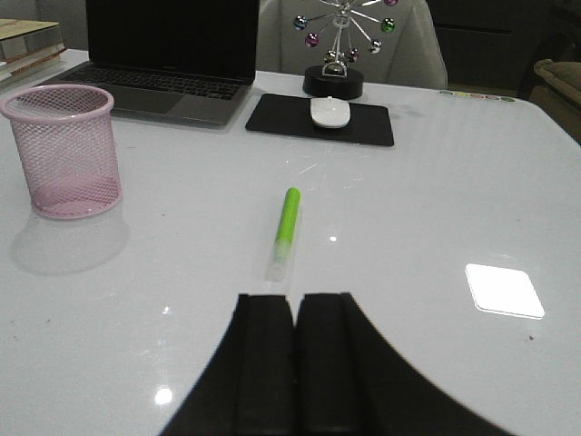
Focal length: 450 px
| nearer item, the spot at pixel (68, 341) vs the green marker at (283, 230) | spot at pixel (68, 341) |
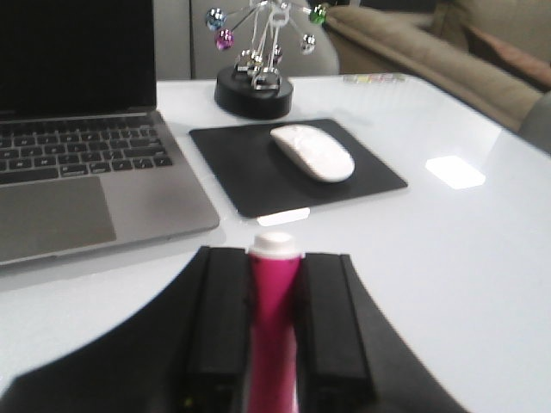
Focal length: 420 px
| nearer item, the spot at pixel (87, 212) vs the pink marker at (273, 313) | pink marker at (273, 313) |
